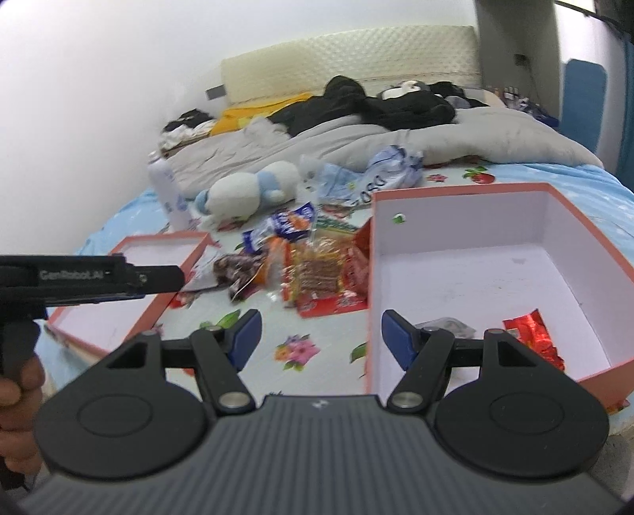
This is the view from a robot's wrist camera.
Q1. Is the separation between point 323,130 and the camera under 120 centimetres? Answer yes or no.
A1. Yes.

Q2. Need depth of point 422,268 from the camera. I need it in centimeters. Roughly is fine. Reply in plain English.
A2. The camera is 44 centimetres from point 422,268.

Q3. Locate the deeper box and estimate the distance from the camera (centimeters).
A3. 476,277, 40 centimetres

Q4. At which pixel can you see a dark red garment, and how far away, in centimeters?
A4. There isn't a dark red garment in this view.

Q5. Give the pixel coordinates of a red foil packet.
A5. 533,333

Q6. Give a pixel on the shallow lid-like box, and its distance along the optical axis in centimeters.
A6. 99,324, 45 centimetres

